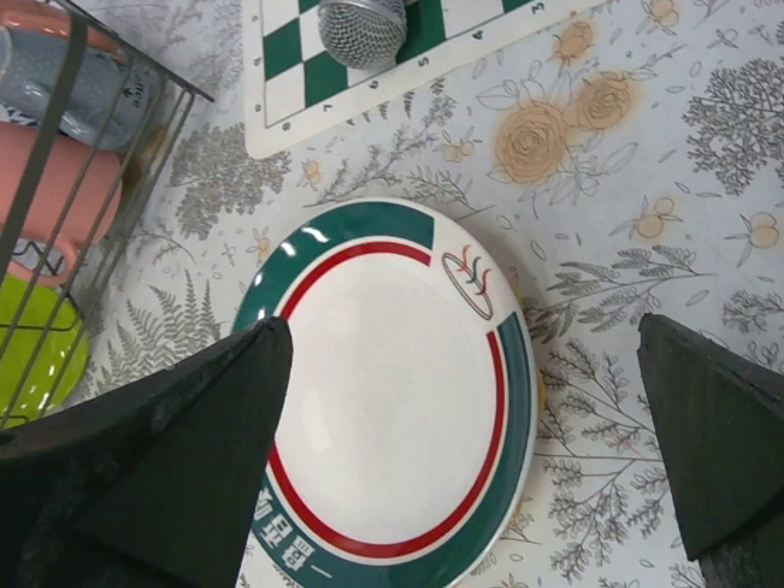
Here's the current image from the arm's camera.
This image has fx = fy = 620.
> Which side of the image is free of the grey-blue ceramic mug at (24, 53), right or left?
right
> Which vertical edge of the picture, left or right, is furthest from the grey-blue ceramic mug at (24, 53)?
right
